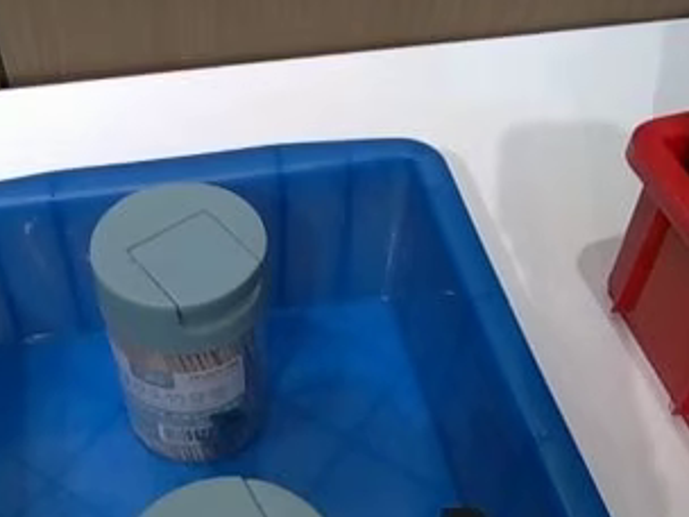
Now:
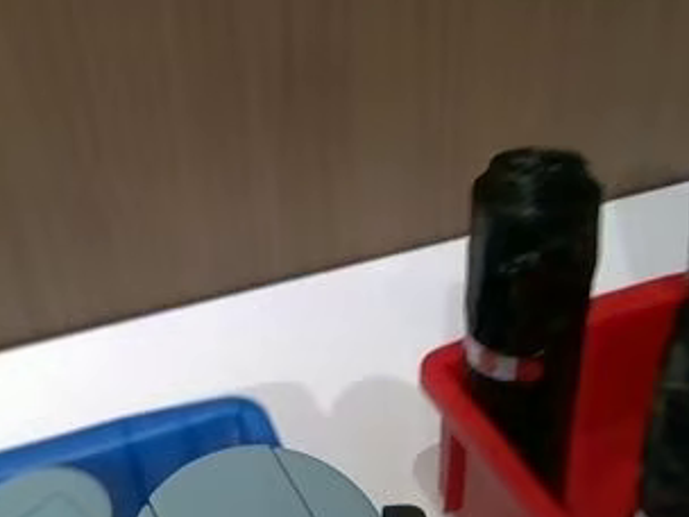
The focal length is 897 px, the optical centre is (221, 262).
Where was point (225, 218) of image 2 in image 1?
out of view
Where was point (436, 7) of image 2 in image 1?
out of view
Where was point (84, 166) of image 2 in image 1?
out of view
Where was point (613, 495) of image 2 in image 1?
out of view
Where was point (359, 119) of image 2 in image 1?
out of view
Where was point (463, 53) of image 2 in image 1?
out of view
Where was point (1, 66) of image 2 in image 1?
out of view
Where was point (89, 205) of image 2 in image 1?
out of view
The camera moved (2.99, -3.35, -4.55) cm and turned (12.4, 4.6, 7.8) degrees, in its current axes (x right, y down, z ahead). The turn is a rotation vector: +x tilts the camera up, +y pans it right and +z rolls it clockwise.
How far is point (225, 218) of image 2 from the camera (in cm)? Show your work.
In image 1: out of view, so can't triangulate
Depth by eye ≈ 49.2 cm
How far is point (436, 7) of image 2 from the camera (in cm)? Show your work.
In image 1: out of view, so can't triangulate
Depth by eye ≈ 46.2 cm
